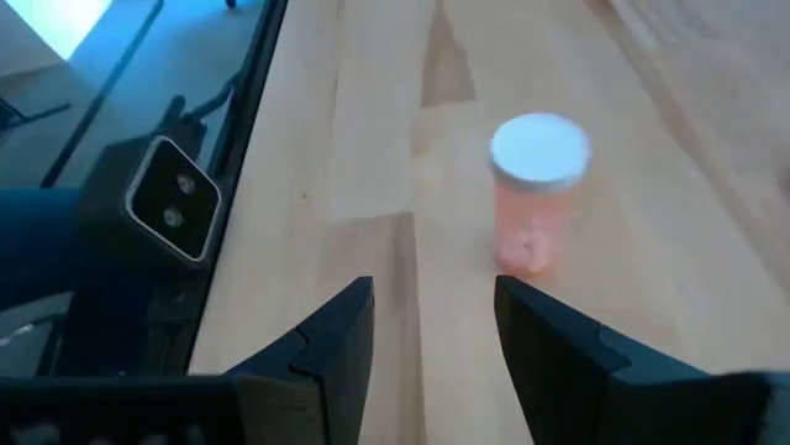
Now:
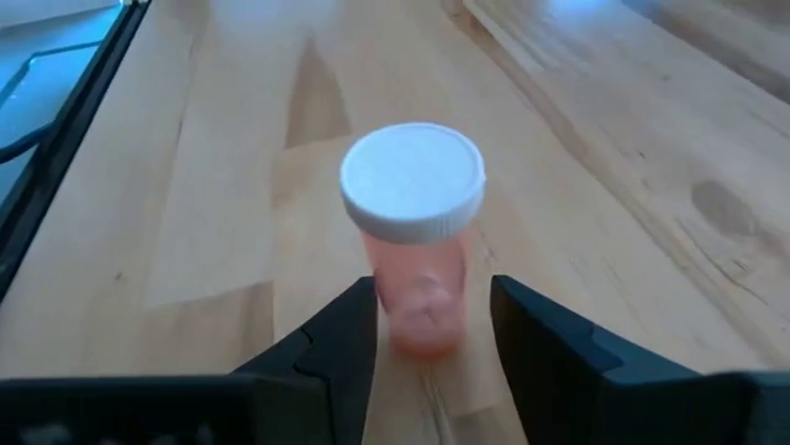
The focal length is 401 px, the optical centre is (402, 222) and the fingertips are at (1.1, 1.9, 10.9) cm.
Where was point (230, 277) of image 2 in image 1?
[382, 204]
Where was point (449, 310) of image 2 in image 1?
[544, 248]
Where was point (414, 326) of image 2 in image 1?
[516, 254]
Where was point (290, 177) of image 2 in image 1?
[427, 132]
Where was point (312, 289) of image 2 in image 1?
[443, 221]
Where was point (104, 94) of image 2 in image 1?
[273, 49]
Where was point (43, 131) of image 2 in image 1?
[236, 78]
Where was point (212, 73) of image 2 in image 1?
[357, 36]
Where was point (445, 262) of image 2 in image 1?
[548, 209]
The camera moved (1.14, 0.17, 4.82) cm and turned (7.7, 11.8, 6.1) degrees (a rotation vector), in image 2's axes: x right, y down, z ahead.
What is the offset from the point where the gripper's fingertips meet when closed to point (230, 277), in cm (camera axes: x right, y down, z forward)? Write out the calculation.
Match in image 1: (382, 204)
Lens distortion: small
Corrected for the turn = (382, 204) rotated by (-7.7, -11.8, -6.1) degrees = (298, 265)
Parallax in x = 298 - 230 = 68 px
Pixels from centre = 298 - 402 = -104 px
Depth = (focal length * move right - pixels from centre * move ahead) / parallax = (401 * 1.14 - (-104) * 4.82) / 68 = (457.14 - (-501.28)) / 68 = 958.42 / 68 = 14.1 cm
Right of the camera = (x - centre x) * depth / focal length = (230 - 402) * 14.1 / 401 = -6.0 cm
Down from the camera = (y - centre y) * depth / focal length = (277 - 222) * 14.1 / 401 = 1.9 cm
Offset = (right, down, depth) - fingertips = (-6.0, 1.9, 14.1) - (1.1, 1.9, 10.9) = (-7.1, 0.0, 3.2) cm
Between the fingers? no
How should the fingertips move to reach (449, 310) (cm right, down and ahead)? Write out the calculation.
Match in image 1: (544, 248)
Lens distortion: small, but there's too little parallax to triangulate reliably
Estimated depth ≈ 9.9 cm
Right of the camera = (x - centre x) * depth / focal length = (449 - 402) * 9.9 / 401 = 1.2 cm
Down from the camera = (y - centre y) * depth / focal length = (310 - 222) * 9.9 / 401 = 2.2 cm
Offset = (right, down, depth) - fingertips = (1.2, 2.2, 9.9) - (1.1, 1.9, 10.9) = (0.1, 0.3, -1.0) cm
Between the fingers? yes
